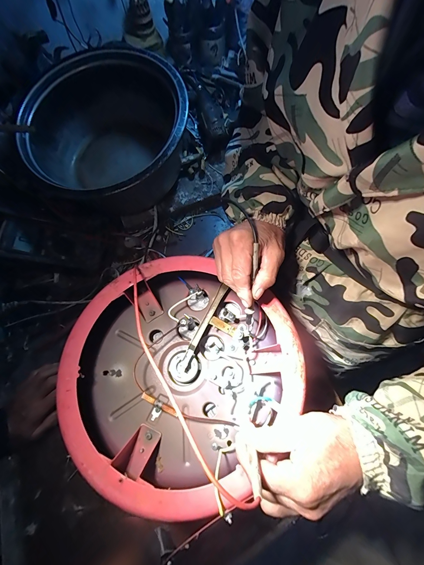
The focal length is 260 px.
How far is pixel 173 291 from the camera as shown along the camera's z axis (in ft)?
1.401

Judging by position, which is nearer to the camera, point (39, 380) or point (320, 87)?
point (320, 87)

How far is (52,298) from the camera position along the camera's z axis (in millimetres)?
594

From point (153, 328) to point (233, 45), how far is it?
0.887 meters

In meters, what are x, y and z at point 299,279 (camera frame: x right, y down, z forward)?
(0.131, -0.005, 0.389)

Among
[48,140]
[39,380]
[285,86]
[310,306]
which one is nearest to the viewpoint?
[285,86]

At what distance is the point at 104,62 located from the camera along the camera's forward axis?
59.5 centimetres

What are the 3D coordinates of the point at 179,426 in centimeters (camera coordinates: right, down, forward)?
(-4.4, 19.6, 35.3)

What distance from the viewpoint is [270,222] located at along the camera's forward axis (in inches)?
13.40

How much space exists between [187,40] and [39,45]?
0.393 m

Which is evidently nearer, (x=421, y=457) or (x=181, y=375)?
(x=421, y=457)

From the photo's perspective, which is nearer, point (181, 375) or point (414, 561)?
point (181, 375)

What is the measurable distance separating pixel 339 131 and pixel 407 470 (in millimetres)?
272

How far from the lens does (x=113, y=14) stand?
0.716m

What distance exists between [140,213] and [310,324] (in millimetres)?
465

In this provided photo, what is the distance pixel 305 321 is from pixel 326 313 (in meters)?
0.055

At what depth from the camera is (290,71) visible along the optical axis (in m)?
0.229

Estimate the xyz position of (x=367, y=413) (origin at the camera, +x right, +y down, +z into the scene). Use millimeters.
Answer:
(144, 121, 242)

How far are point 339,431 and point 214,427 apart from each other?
16.4 cm

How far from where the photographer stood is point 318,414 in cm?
26.6

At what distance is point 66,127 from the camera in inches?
24.84

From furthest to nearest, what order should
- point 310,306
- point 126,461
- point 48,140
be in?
point 48,140 > point 310,306 > point 126,461

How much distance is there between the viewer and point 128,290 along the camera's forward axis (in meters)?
0.379
